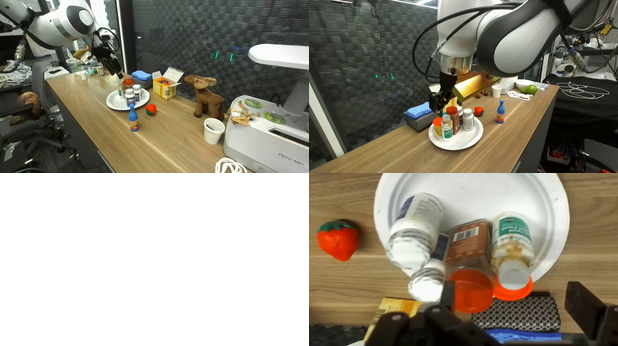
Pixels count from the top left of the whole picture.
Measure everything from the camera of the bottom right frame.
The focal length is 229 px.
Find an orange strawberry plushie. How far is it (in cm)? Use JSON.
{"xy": [338, 240], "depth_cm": 26.7}
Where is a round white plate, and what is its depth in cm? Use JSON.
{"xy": [471, 177], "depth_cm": 24.1}
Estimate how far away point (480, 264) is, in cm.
21.1
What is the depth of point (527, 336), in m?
0.295
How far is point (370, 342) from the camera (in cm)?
9.3
